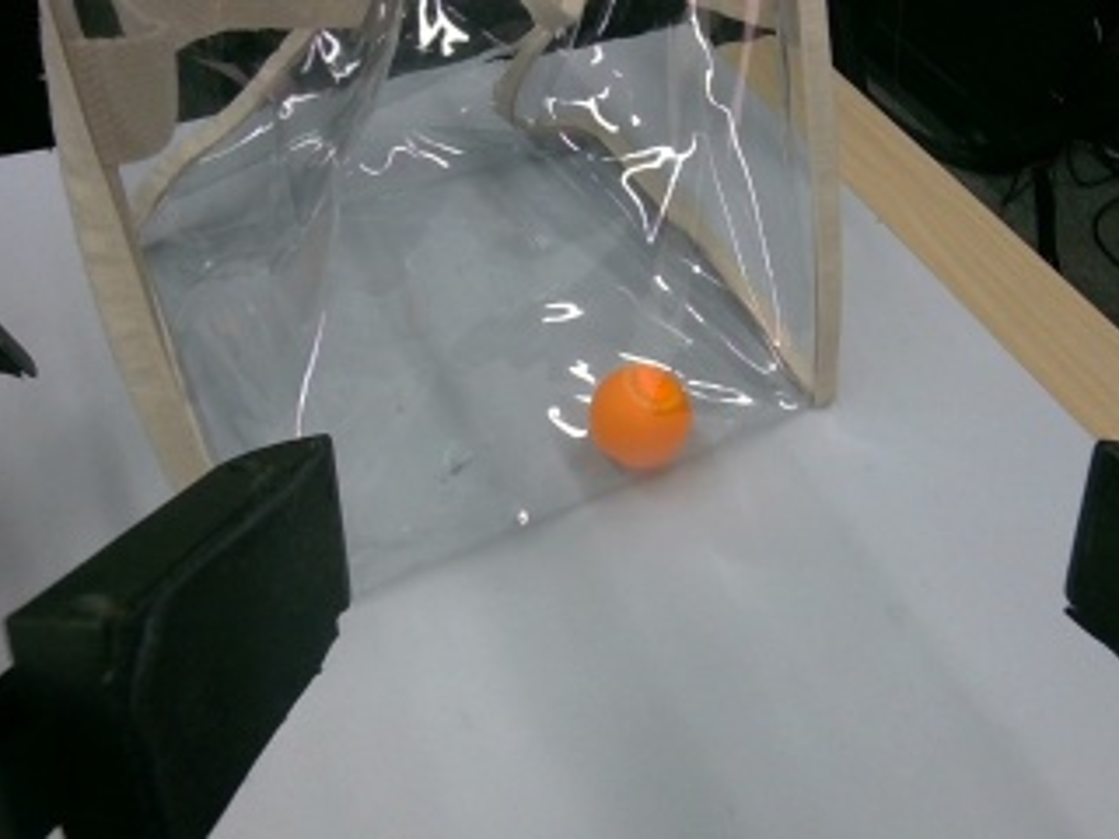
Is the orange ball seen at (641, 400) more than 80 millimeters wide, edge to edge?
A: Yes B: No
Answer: B
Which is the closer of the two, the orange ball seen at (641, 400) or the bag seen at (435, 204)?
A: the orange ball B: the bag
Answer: A
